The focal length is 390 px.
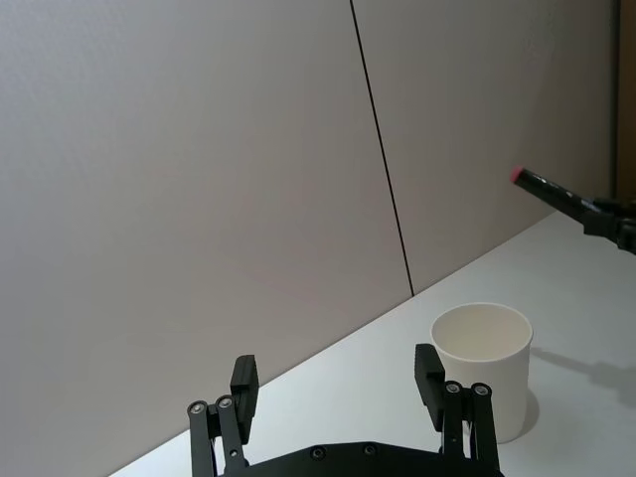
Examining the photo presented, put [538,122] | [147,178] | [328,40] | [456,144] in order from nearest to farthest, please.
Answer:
1. [147,178]
2. [328,40]
3. [456,144]
4. [538,122]

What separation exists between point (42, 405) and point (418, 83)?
1.990 feet

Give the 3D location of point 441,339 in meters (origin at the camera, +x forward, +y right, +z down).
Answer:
(0.370, 0.116, 0.101)

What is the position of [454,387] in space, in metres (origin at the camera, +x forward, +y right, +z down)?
(0.156, 0.054, 0.062)

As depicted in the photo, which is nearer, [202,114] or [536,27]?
[202,114]

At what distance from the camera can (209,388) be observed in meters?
0.49

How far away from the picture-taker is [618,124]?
0.78 meters

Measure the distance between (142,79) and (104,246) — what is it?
0.583ft

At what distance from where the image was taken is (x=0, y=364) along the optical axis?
38.2 centimetres

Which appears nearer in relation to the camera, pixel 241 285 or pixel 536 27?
pixel 241 285

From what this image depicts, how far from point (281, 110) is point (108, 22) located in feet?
0.64

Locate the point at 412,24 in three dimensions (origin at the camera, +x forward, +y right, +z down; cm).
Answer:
(53.8, 12.9, -28.9)

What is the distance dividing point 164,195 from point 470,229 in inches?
19.27

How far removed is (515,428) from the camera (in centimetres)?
35.1

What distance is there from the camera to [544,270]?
598 millimetres

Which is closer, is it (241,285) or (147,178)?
(147,178)

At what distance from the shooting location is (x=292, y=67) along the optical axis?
0.47 meters

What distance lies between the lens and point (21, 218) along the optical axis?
37.0 cm

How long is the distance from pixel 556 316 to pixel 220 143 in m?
0.47

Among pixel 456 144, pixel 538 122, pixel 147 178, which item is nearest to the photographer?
pixel 147 178

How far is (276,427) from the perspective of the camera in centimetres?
44.4

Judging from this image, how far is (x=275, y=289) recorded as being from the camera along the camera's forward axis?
512 millimetres

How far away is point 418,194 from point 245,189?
0.893ft
